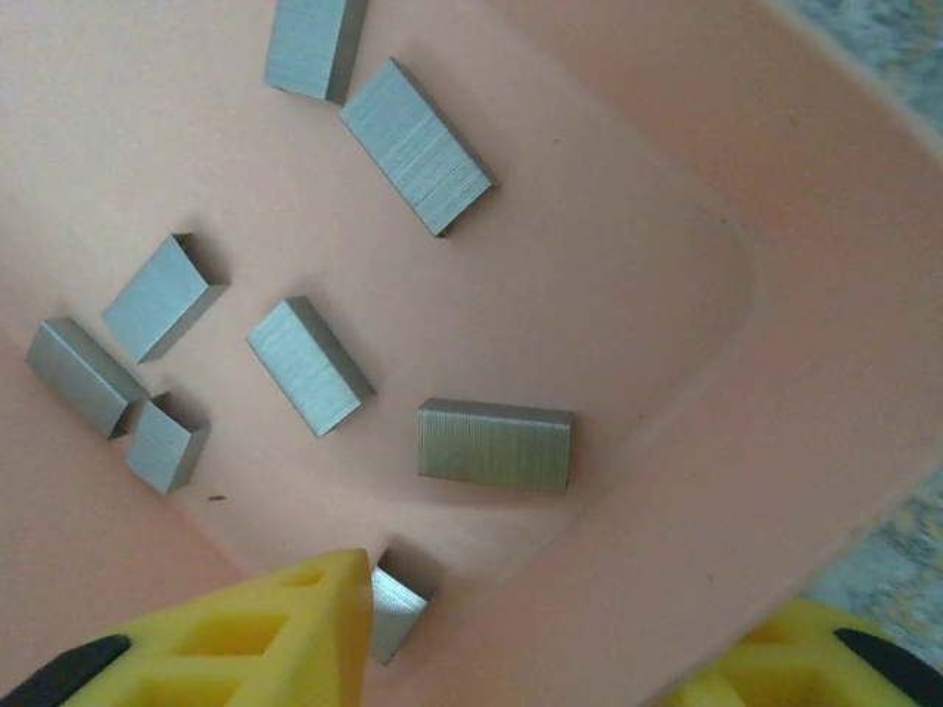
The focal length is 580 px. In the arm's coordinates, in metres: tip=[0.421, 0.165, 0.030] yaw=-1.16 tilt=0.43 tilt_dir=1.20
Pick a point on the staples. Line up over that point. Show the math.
Staples: at (492, 445)
Going straight down, the gripper lands at: (496, 545)
Gap right in the picture ≈ 0.002 m
Gap up in the picture ≈ 0.021 m
Picture right, in the arm's axes = (cos(yaw), sin(yaw)) = (cos(-1.16), sin(-1.16)) = (0.399, -0.917)
Picture up, in the arm's axes = (-sin(yaw), cos(yaw)) = (0.917, 0.399)
Move = gap right * picture right + gap up * picture up = 0.002 * (0.399, -0.917) + 0.021 * (0.917, 0.399) = (0.020, 0.007) m
Goal = tip + move = (0.421, 0.165) + (0.020, 0.007) = (0.441, 0.172) m
Length of the move = sqrt(0.020^2 + 0.007^2) = 0.021 m
Lined up before the move (within 0.02 m)? 0.021 >= 0.02, so no
